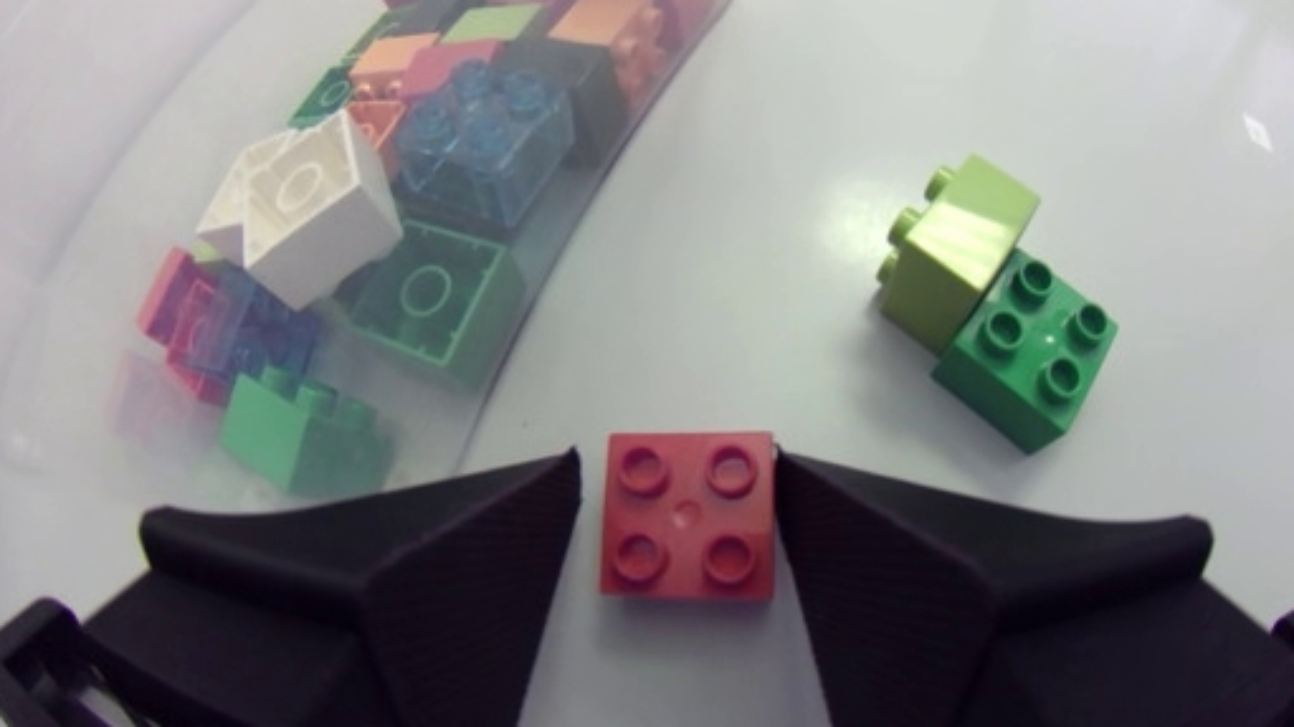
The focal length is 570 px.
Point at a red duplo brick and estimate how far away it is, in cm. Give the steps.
Location: (692, 518)
Edges: (603, 516), (773, 516)
Size in the image = 773 - 603 = 170 px
Actual size ≈ 3.1 cm
Distance from the camera = focal length · actual size / size in the image = 570 · 3.1 / 170 = 10.4 cm
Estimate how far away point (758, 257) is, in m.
0.143
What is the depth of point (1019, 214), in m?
0.102
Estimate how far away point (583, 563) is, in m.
0.115
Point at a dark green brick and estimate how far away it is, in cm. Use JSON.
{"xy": [1029, 350], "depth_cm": 10.1}
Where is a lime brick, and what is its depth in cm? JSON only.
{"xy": [958, 252], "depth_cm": 10.1}
